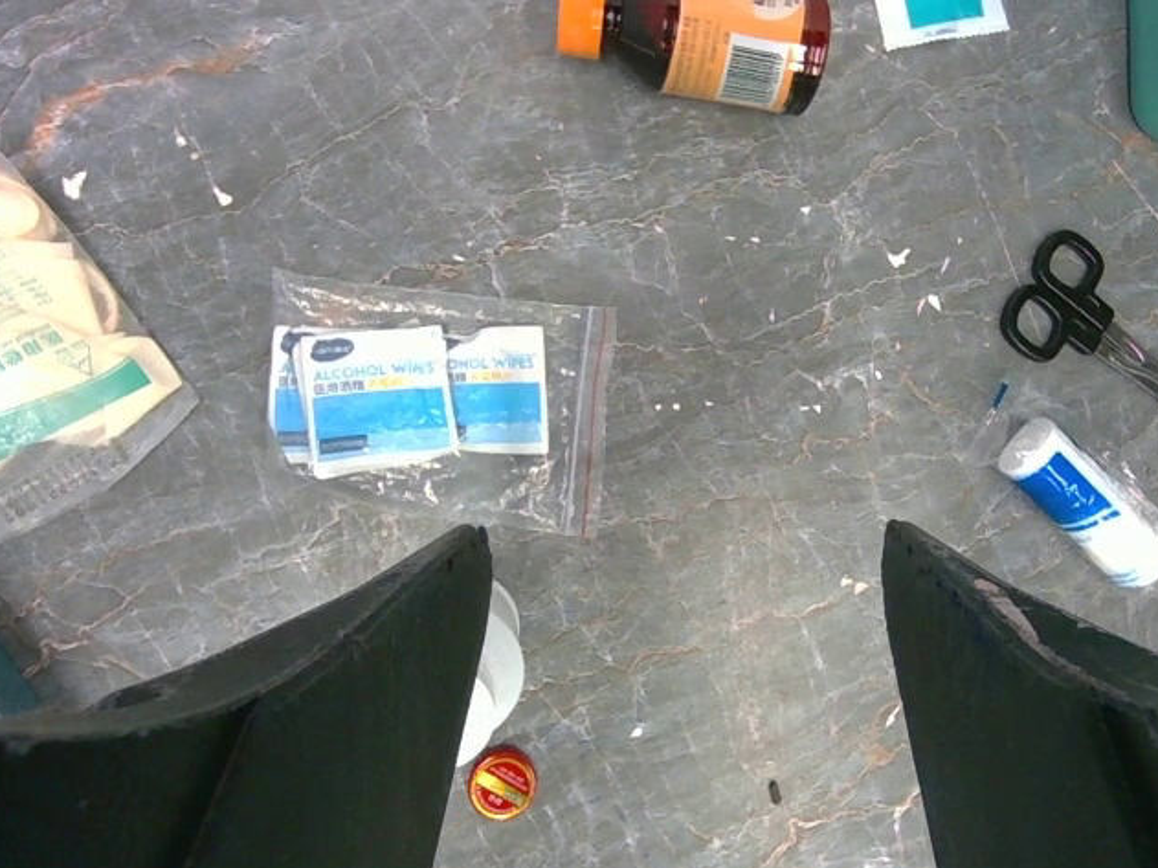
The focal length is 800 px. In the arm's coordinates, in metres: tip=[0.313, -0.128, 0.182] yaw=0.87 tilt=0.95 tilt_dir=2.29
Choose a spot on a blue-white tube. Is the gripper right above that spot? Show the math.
Blue-white tube: pixel (1085, 500)
Going straight down, the gripper lands at: (600, 511)
Offset right in the picture ≈ 0.200 m
Offset up in the picture ≈ 0.002 m
Picture right, in the arm's axes = (cos(yaw), sin(yaw)) = (cos(0.87), sin(0.87)) = (0.645, 0.764)
Picture up, in the arm's axes = (-sin(yaw), cos(yaw)) = (-0.764, 0.645)
Move = offset right * picture right + offset up * picture up = 0.200 * (0.645, 0.764) + 0.002 * (-0.764, 0.645) = (0.127, 0.154) m
New position = tip + move = (0.313, -0.128) + (0.127, 0.154) = (0.440, 0.026) m
Distance to move = sqrt(0.127^2 + 0.154^2) = 0.200 m
Lined up (within 0.02 m)? 0.200 >= 0.02, so no
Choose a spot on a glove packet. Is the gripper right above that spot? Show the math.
Glove packet: pixel (2, 349)
Going straight down, the gripper lands at: (600, 511)
Offset right in the picture ≈ -0.200 m
Offset up in the picture ≈ 0.057 m
Picture right, in the arm's axes = (cos(yaw), sin(yaw)) = (cos(0.87), sin(0.87)) = (0.645, 0.764)
Picture up, in the arm's axes = (-sin(yaw), cos(yaw)) = (-0.764, 0.645)
Move = offset right * picture right + offset up * picture up = -0.200 * (0.645, 0.764) + 0.057 * (-0.764, 0.645) = (-0.173, -0.116) m
New position = tip + move = (0.313, -0.128) + (-0.173, -0.116) = (0.140, -0.244) m
Distance to move = sqrt((-0.173)^2 + (-0.116)^2) = 0.208 m
Lined up (within 0.02 m)? 0.208 >= 0.02, so no
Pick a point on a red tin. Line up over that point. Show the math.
Red tin: pixel (500, 780)
Going straight down, the gripper lands at: (600, 511)
Offset right in the picture ≈ -0.038 m
Offset up in the picture ≈ -0.102 m
Picture right, in the arm's axes = (cos(yaw), sin(yaw)) = (cos(0.87), sin(0.87)) = (0.645, 0.764)
Picture up, in the arm's axes = (-sin(yaw), cos(yaw)) = (-0.764, 0.645)
Move = offset right * picture right + offset up * picture up = -0.038 * (0.645, 0.764) + (-0.102) * (-0.764, 0.645) = (0.053, -0.095) m
New position = tip + move = (0.313, -0.128) + (0.053, -0.095) = (0.366, -0.223) m
Distance to move = sqrt(0.053^2 + (-0.095)^2) = 0.109 m
Already lined up (within 0.02 m)? 0.109 >= 0.02, so no
